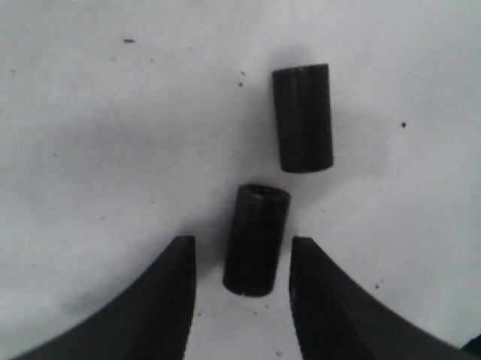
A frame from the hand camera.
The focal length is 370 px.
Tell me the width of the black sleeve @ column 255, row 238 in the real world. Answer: 1.7 cm
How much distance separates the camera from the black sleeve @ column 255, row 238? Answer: 11.7 cm
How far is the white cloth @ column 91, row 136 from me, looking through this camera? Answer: 11.0 cm
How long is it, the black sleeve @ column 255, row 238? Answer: 3.7 cm
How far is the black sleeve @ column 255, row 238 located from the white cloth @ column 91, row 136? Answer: 5.9 cm
